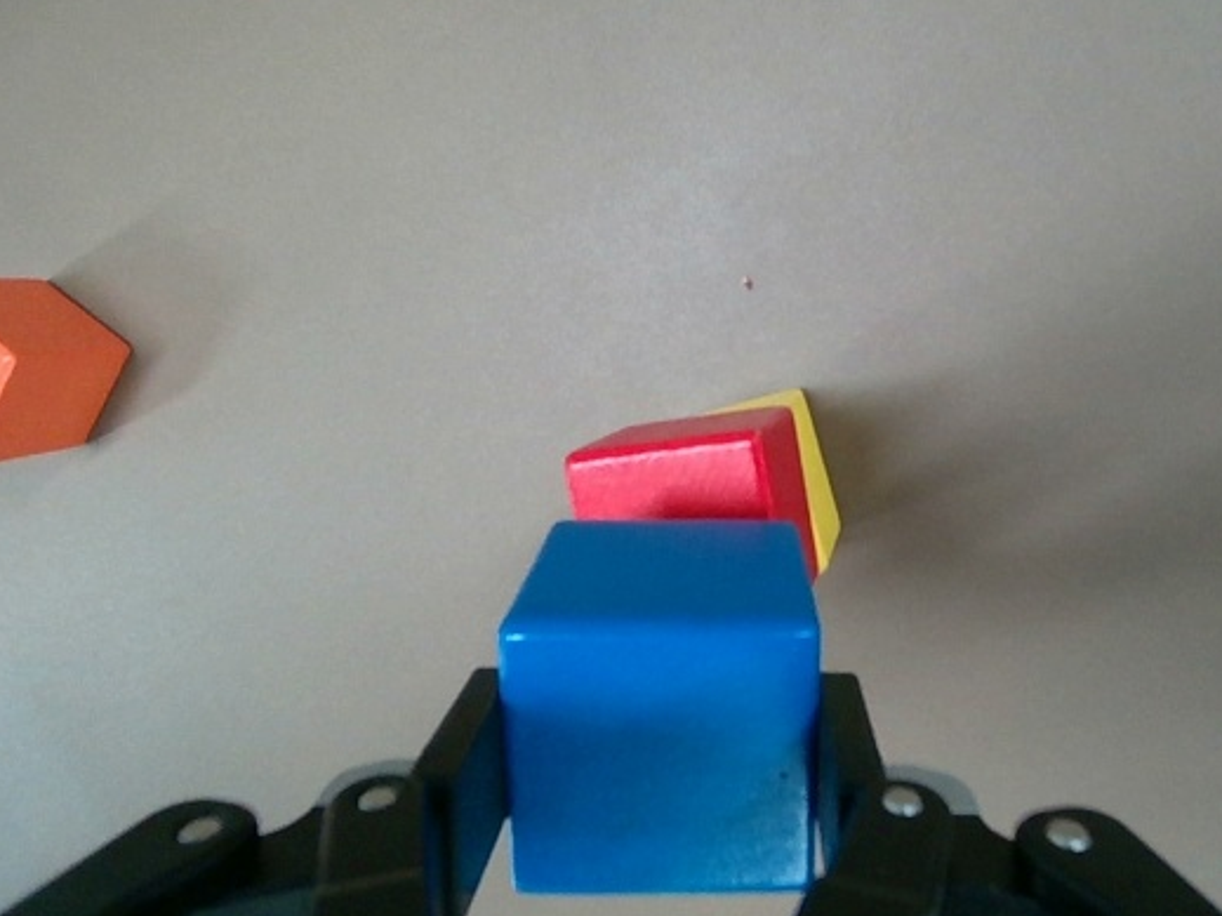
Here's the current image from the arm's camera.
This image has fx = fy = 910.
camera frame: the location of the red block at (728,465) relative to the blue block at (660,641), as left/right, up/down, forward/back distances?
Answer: Right: 1.1 cm, up: 2.3 cm and forward: 6.0 cm
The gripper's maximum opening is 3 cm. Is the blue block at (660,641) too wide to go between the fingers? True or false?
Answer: True
